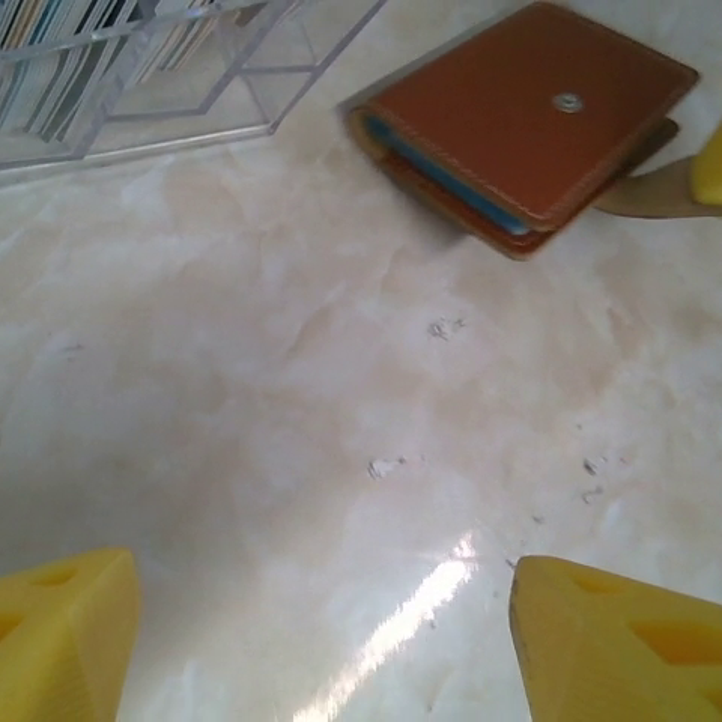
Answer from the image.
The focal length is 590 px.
In the end effector's frame, what displacement reaches the card holder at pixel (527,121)?
right 2.6 inches; up 2.3 inches; forward 5.5 inches

In the end effector's frame, what displacement reaches the credit cards?
left 2.3 inches; up 3.2 inches; forward 3.1 inches

